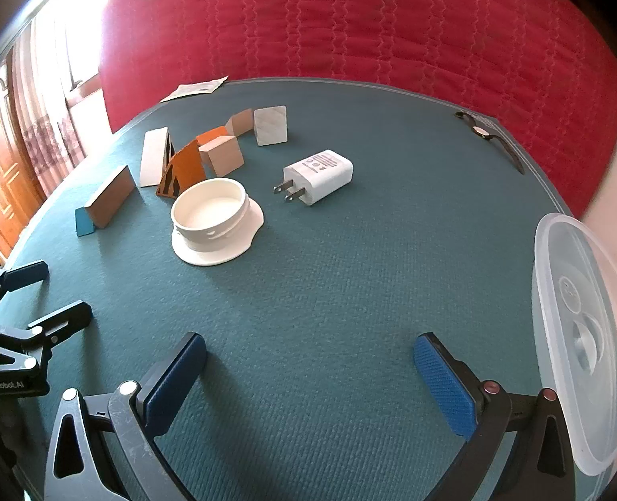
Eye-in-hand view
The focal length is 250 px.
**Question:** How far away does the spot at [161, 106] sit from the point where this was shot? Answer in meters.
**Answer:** 0.39 m

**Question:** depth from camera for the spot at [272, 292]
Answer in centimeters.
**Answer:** 13 cm

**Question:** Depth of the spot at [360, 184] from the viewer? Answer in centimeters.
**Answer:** 19 cm

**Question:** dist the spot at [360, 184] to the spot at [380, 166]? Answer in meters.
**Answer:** 0.04 m

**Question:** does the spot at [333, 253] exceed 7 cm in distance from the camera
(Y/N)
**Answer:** Y

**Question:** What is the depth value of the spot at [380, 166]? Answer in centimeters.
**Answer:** 21 cm

